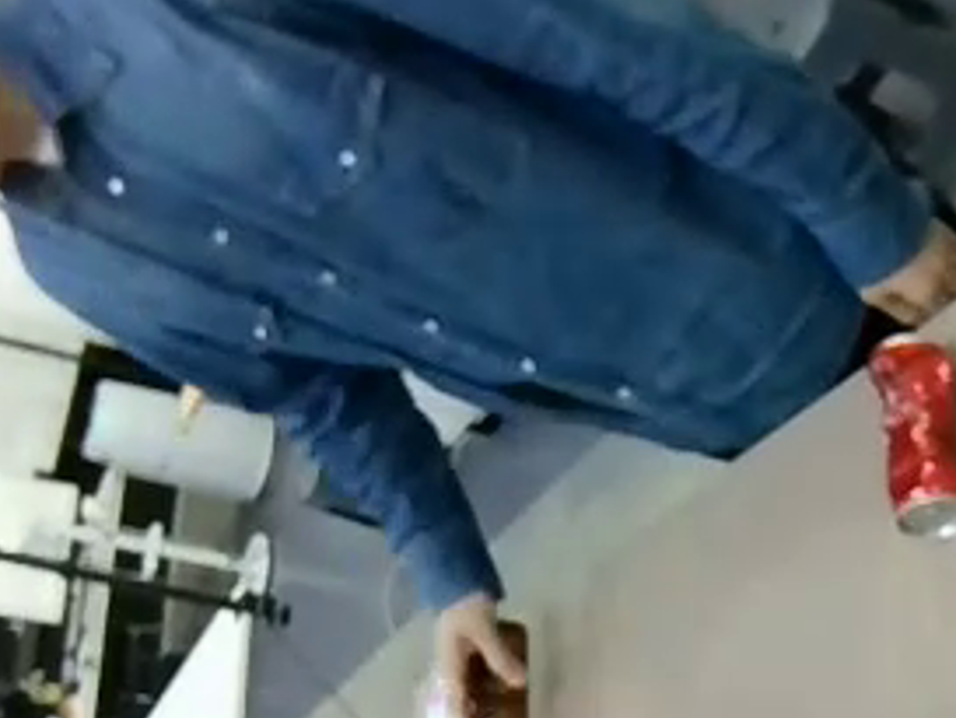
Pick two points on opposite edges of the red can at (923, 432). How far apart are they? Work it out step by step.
Physical size ≈ 13.3 cm
Edges: (905, 338), (944, 538)
Apparent size = √((944 - 905)² + (538 - 338)²) = 204 px
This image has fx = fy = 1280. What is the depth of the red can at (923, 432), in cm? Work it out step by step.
Depth = focal length · physical size / apparent size = 1280 · 13.3 / 204 = 83.5 cm
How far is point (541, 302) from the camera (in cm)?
93.2
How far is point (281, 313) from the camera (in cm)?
94.8
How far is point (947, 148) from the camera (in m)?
2.107
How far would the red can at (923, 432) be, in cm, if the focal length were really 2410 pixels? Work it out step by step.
Depth = focal length · physical size / apparent size = 2410 · 13.3 / 204 = 157.1 cm
